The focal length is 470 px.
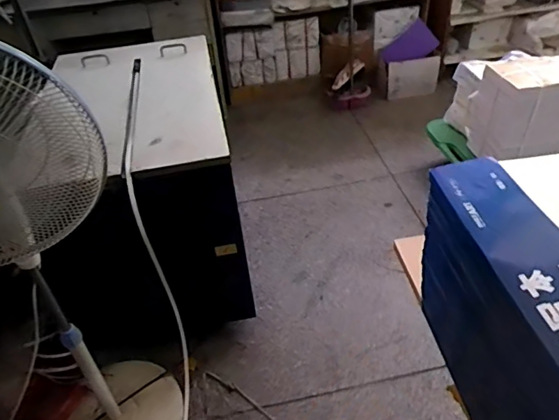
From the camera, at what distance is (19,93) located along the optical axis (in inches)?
24.12

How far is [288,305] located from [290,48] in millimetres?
1416

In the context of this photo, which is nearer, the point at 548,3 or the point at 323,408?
the point at 323,408

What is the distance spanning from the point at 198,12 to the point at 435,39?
1.18 meters

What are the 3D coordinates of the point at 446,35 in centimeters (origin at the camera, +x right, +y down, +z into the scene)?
(85.0, -89.0, 239.6)

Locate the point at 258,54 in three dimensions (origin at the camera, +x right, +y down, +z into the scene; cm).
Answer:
(-10.4, -79.0, 238.4)

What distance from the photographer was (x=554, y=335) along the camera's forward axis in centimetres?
32.8

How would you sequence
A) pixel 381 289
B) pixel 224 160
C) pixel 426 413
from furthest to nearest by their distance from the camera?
pixel 381 289
pixel 426 413
pixel 224 160

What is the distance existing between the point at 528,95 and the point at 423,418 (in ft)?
3.56

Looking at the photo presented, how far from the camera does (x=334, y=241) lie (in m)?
1.75

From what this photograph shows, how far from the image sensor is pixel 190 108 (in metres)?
1.28

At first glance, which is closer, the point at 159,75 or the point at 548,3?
the point at 159,75

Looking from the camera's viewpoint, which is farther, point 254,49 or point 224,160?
point 254,49

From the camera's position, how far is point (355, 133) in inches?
85.73

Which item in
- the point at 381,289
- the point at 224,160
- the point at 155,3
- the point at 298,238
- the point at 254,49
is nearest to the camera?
the point at 224,160

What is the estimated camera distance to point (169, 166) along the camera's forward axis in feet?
3.60

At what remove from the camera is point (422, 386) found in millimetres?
1343

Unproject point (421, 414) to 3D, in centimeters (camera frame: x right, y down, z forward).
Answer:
(38.4, 55.4, 127.4)

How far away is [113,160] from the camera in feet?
3.83

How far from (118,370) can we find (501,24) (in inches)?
98.12

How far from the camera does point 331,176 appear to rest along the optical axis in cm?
203.9

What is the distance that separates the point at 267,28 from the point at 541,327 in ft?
7.23

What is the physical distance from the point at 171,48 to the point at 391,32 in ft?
4.39
